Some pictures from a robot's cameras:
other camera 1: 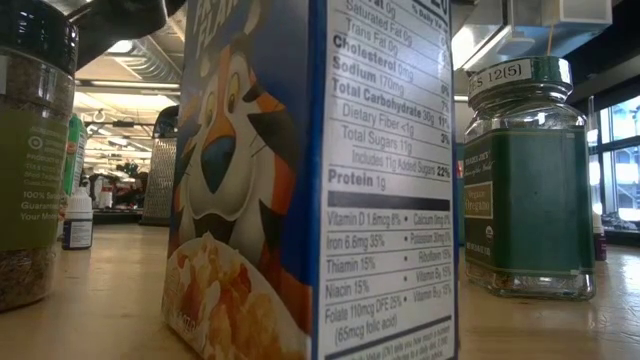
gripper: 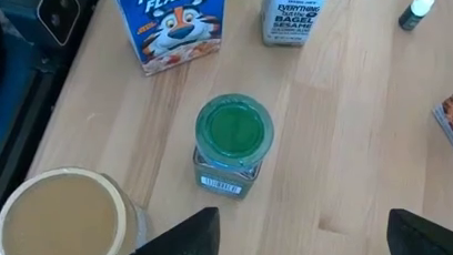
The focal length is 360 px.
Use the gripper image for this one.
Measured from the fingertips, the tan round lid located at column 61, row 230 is 13 cm away.
